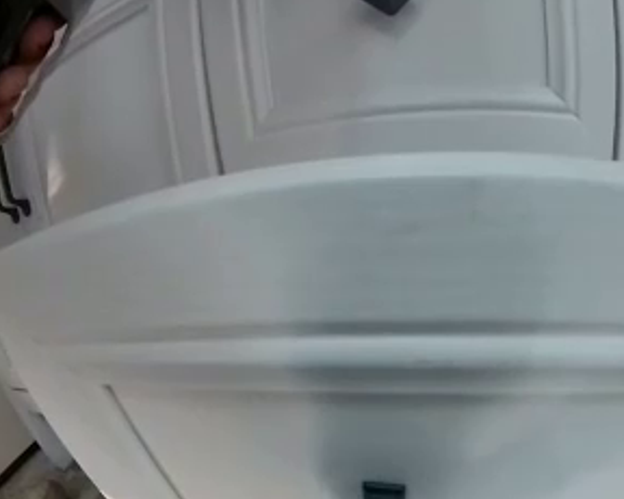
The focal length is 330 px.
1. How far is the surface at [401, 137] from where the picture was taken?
23.1cm
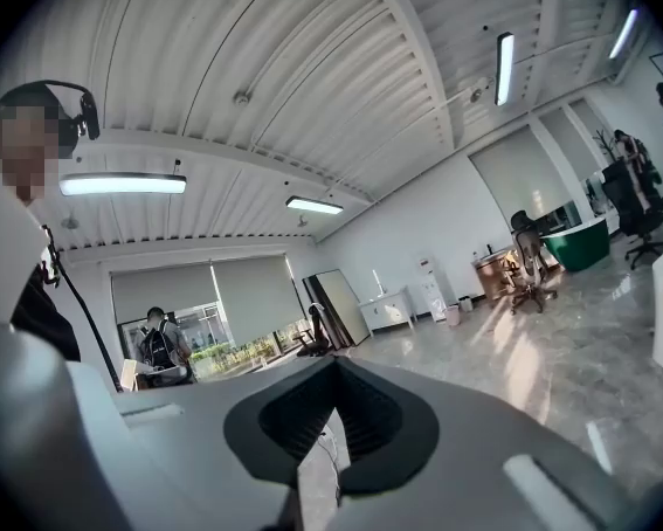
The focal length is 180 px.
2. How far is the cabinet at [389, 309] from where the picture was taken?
355.8cm
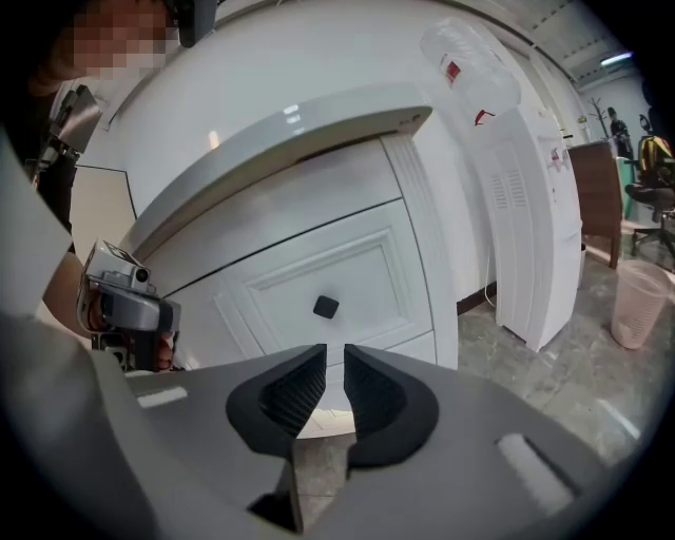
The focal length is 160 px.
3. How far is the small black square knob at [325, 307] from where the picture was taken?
22.1cm
